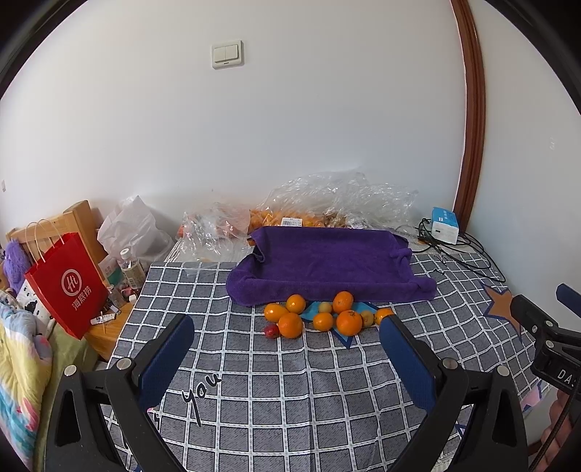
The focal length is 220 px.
Is the spot at pixel column 217, row 415 farther from the camera than the spot at pixel column 370, row 331, or is it the other way around? Tell me briefly.
My answer is the spot at pixel column 370, row 331.
Report the depth value at the spot at pixel column 368, row 146. Tell me briefly.
About 57.7 cm from the camera.
Check whether the distance from the camera to the spot at pixel column 105, row 173 exceeds 100 cm.
No
Pick the nearer of the spot at pixel column 403, row 291 and the spot at pixel column 235, row 76. Tell me briefly.
The spot at pixel column 403, row 291 is the nearer one.
I'd like the distance from the camera to the spot at pixel column 301, row 211. Tell me briefly.
61.8 cm or so.
Any idea how far the spot at pixel column 105, row 173 is from the spot at pixel column 368, row 146? Tell me briefly.
Looks like 91.5 cm.
